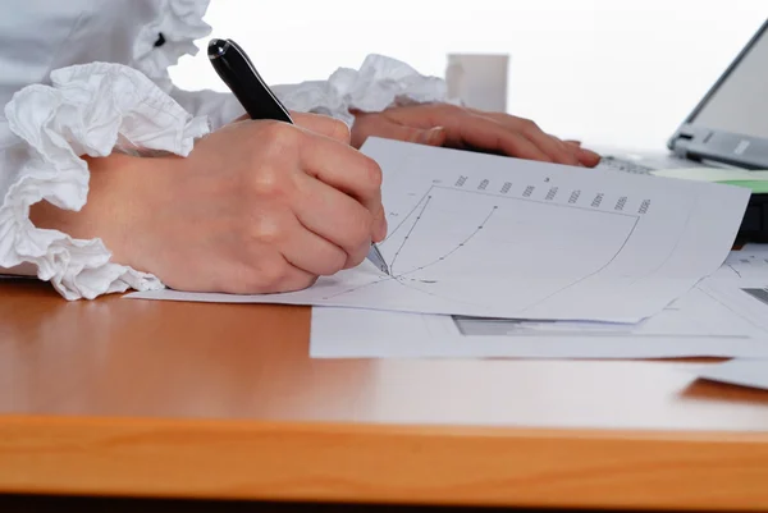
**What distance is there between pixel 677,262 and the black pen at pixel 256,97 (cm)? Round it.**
19 cm.

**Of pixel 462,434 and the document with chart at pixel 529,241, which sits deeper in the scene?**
The document with chart at pixel 529,241.

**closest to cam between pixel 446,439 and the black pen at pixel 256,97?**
Pixel 446,439.

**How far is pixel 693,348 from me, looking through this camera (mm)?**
540 mm.

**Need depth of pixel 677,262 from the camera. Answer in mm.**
644 mm.

